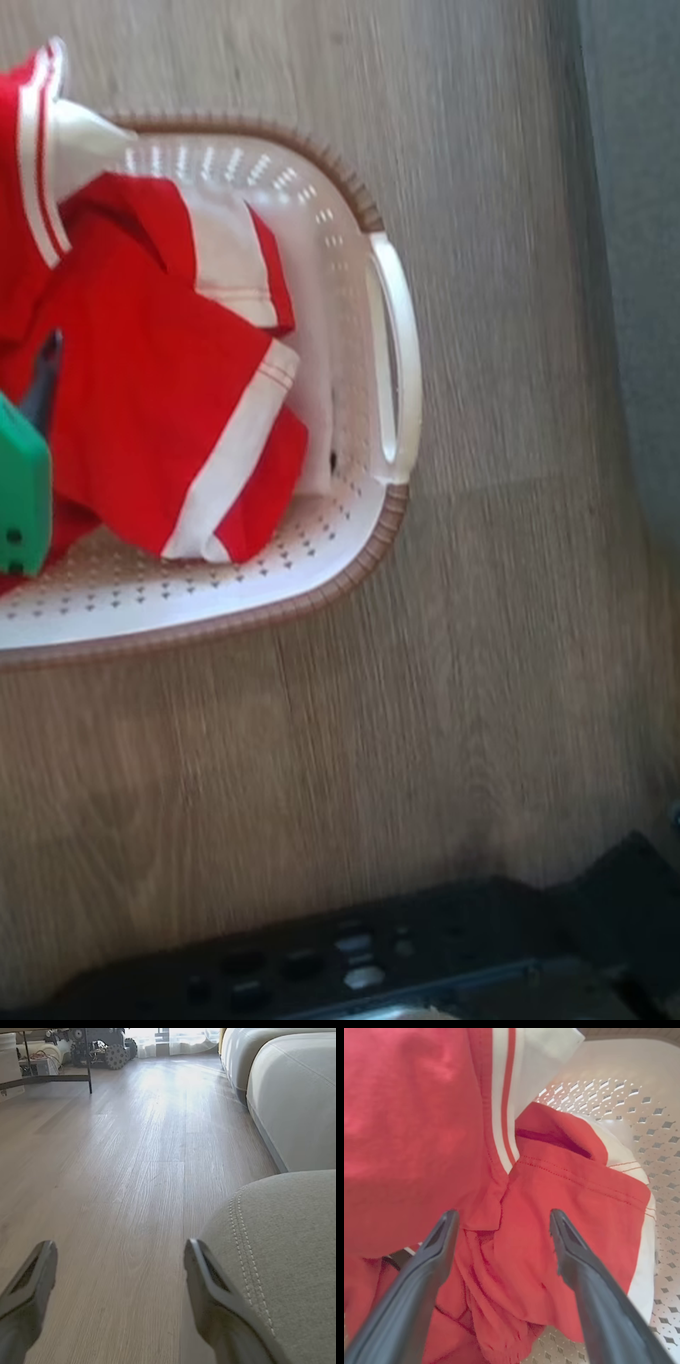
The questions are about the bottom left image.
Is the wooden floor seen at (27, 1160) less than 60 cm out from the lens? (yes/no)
No
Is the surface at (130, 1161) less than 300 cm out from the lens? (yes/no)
Yes
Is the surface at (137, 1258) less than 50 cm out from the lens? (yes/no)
No
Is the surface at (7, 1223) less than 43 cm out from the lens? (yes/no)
No
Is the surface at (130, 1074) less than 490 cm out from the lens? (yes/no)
Yes
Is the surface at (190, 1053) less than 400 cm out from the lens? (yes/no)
Yes
